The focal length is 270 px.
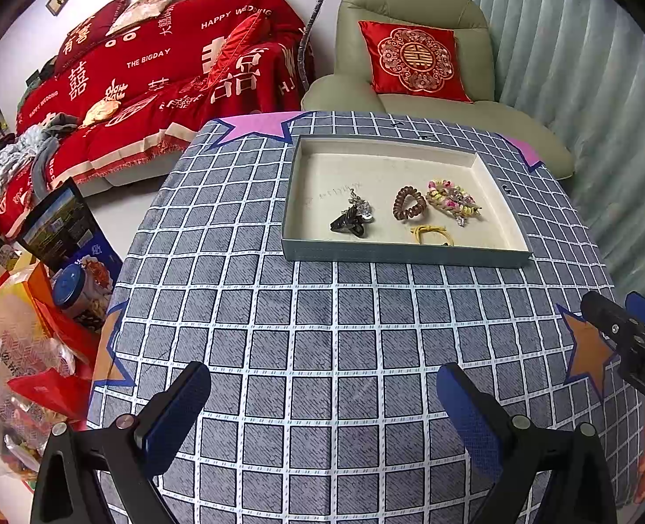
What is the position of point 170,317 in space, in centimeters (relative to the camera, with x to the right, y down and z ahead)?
(-16.1, 5.6, 25.0)

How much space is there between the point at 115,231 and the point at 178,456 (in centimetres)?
131.1

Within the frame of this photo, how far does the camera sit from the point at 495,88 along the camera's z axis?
3.201ft

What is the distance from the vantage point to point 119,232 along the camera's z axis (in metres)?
1.054

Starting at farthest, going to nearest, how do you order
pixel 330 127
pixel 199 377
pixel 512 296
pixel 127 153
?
1. pixel 127 153
2. pixel 330 127
3. pixel 512 296
4. pixel 199 377

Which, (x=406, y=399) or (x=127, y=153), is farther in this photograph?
(x=127, y=153)

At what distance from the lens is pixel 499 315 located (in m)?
0.248

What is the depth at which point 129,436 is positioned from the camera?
5.1cm

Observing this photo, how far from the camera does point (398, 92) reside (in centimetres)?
87.9

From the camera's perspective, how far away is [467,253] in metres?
0.264

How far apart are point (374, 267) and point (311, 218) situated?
9.6 cm

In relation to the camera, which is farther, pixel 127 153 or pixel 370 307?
pixel 127 153

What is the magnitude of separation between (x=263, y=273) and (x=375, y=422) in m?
0.182

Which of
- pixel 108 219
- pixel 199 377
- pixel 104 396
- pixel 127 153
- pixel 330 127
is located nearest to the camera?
pixel 199 377

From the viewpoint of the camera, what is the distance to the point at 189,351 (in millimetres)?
230

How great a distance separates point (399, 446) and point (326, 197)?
0.955 ft

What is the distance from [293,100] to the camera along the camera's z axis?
2.680 feet

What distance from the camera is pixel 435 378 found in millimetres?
214

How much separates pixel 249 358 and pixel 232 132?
43.8 cm

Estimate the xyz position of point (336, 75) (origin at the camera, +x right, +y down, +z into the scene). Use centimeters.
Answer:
(4.8, -68.4, 82.6)

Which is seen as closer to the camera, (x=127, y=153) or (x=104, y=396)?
(x=104, y=396)

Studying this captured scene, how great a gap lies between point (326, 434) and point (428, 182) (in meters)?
0.348

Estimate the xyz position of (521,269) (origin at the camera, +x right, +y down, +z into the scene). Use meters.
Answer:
(0.257, 0.004, 0.282)
